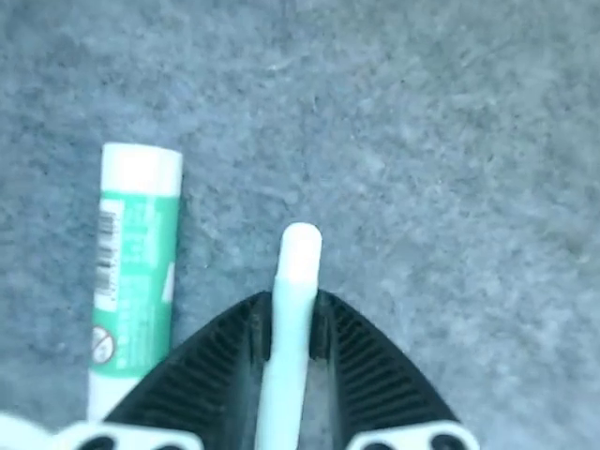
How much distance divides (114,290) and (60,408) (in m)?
0.052

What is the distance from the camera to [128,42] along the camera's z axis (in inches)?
4.83

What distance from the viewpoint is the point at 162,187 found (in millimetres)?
109

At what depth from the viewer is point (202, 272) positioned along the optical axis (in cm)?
12.4

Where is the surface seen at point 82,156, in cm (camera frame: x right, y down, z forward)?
(-6.7, -2.0, 12.4)

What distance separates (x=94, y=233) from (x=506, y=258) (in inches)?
4.71

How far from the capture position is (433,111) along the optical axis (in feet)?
0.393

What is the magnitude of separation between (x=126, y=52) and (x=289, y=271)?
7.9cm

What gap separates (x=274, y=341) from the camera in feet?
0.380

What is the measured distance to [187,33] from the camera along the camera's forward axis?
122mm

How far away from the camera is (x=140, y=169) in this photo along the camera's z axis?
4.16 inches

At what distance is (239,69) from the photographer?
0.121 m

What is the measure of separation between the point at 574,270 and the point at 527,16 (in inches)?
2.86

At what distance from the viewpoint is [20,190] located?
12.5cm

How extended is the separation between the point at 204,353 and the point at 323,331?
31 millimetres

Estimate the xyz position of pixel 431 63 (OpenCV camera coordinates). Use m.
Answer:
(0.034, -0.046, 0.119)

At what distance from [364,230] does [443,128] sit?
0.119 feet

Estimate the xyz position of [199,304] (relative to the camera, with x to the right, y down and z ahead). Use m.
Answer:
(-0.033, 0.023, 0.124)
